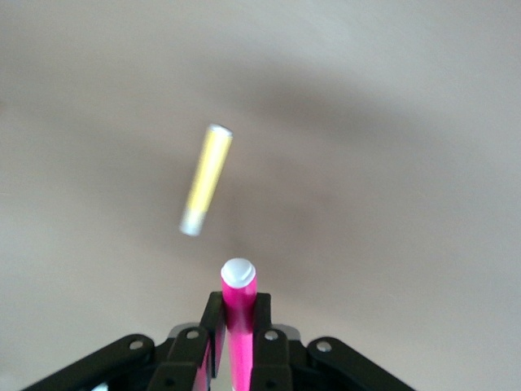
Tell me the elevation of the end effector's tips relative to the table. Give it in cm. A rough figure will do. 19 cm.
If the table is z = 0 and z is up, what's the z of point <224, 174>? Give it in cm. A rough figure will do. 0 cm.
